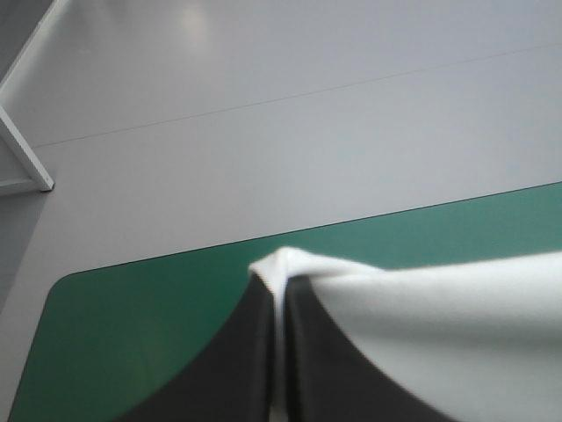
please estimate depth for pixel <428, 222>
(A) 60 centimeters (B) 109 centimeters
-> A
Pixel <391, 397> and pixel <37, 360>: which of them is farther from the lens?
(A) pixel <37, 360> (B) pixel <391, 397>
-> A
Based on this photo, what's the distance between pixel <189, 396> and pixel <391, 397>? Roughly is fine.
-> 3 centimeters
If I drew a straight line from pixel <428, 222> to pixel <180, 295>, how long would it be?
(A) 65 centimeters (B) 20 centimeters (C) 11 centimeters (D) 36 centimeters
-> D
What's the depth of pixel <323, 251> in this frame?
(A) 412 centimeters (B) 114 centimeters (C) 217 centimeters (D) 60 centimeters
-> D
